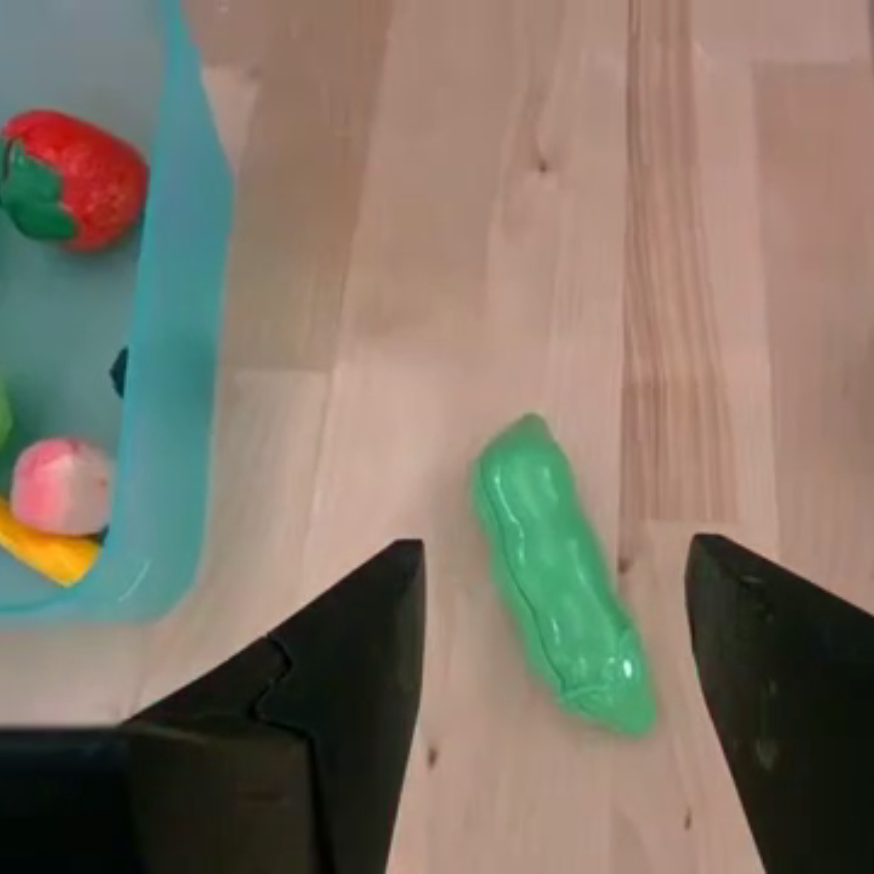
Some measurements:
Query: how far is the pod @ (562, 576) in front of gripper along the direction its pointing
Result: 7.7 cm.
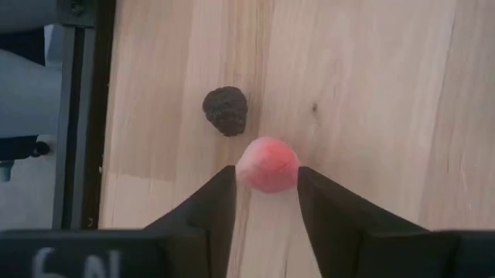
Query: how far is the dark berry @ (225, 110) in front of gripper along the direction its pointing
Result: 2.5 cm.
